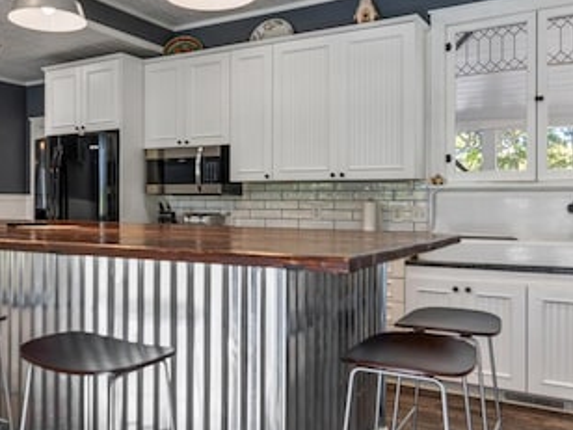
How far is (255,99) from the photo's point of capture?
4604 millimetres

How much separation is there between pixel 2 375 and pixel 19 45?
3.50 meters

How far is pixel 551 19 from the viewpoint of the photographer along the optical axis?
401 cm

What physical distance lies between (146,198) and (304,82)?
166 centimetres

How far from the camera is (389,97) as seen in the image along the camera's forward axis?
419 centimetres

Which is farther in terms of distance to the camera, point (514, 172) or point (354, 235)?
point (514, 172)

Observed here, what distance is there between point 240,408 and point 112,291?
0.61m

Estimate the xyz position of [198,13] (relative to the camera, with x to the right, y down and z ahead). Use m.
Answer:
(-0.74, -1.64, 5.00)

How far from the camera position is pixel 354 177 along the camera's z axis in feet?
14.1

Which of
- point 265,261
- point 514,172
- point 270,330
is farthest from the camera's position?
point 514,172

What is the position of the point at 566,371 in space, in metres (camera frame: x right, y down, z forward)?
(1.53, 0.88, 3.56)

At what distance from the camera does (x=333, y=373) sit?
81.3 inches

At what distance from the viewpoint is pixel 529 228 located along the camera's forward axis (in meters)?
4.16

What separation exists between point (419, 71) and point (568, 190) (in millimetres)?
1186

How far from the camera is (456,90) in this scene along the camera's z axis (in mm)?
4222

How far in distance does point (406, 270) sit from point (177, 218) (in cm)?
215

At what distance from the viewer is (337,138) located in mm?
4331

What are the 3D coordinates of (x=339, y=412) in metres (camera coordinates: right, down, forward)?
(0.18, 0.69, 2.11)

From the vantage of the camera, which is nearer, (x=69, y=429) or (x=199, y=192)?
(x=69, y=429)

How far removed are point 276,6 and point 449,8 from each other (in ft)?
4.29

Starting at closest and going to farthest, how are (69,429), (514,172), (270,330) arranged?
(270,330) → (69,429) → (514,172)

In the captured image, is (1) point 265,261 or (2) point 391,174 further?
(2) point 391,174

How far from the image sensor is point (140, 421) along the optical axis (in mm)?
1935
